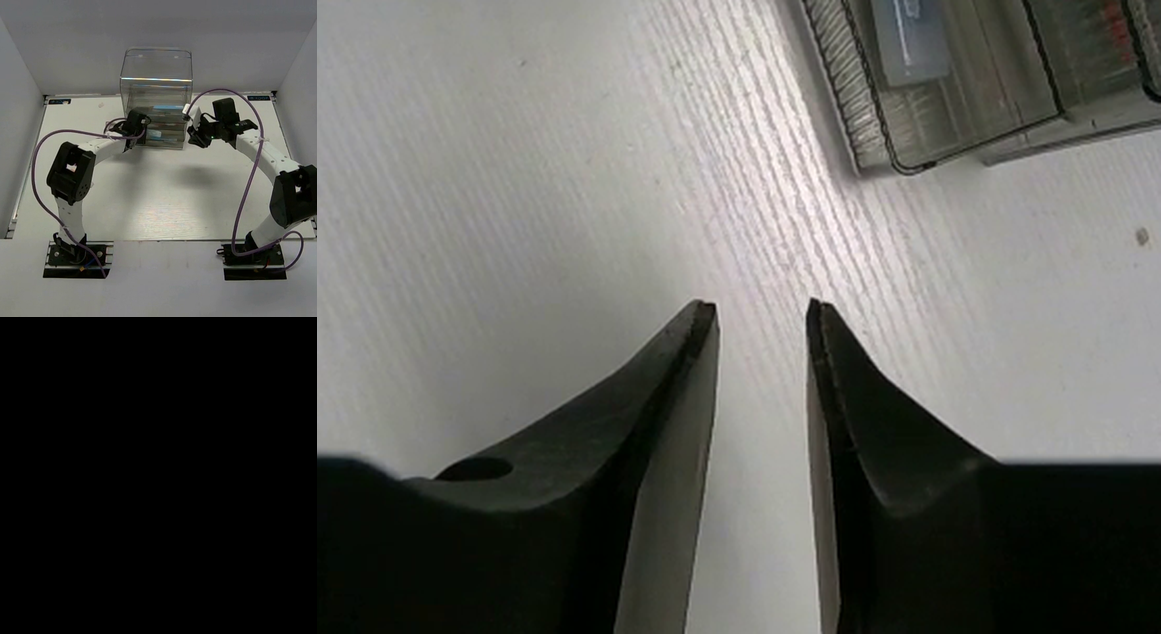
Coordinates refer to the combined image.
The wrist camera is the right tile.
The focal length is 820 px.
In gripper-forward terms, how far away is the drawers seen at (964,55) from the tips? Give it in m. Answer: 0.161 meters
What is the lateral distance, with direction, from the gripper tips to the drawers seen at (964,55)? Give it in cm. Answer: 6.7 centimeters right
